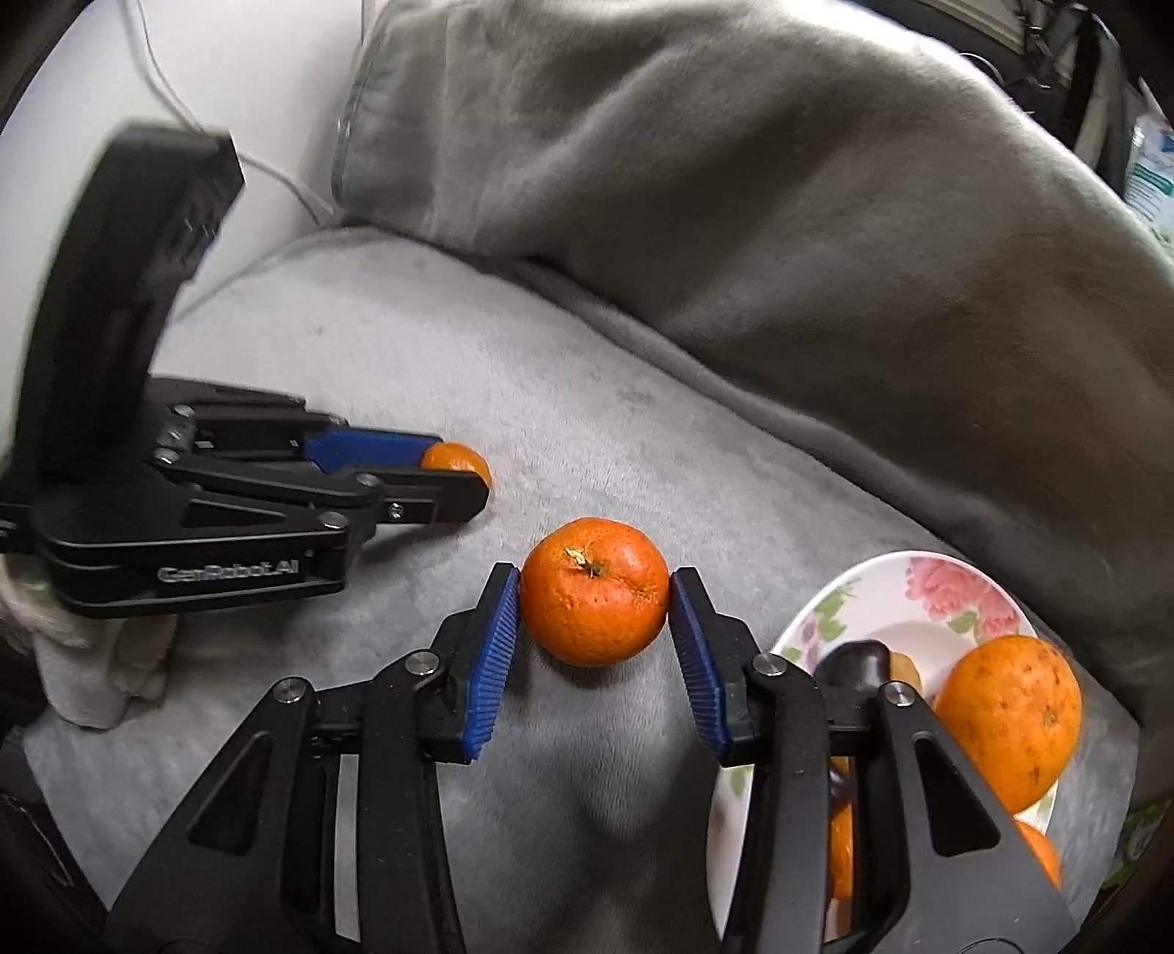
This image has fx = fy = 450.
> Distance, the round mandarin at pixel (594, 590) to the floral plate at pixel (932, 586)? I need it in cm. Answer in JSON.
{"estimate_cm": 14.0}
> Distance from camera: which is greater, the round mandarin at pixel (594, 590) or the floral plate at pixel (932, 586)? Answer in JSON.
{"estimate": "floral plate"}
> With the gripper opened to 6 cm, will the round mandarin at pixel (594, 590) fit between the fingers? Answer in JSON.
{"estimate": true}
